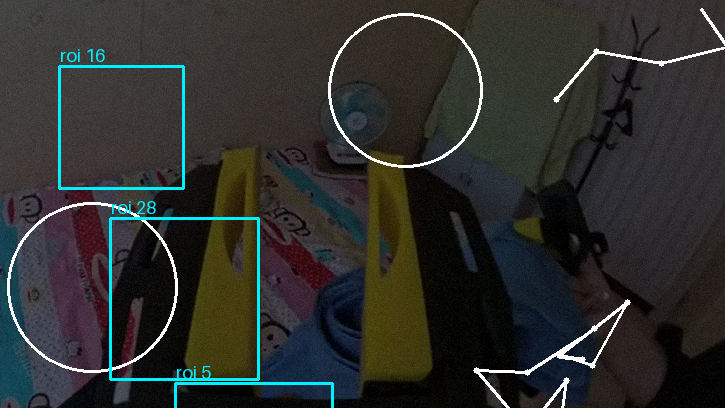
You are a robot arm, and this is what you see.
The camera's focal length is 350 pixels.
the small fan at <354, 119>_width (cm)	33
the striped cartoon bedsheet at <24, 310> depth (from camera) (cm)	75
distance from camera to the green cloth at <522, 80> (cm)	212
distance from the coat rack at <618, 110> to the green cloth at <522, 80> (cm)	71
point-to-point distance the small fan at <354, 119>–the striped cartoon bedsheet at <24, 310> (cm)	156
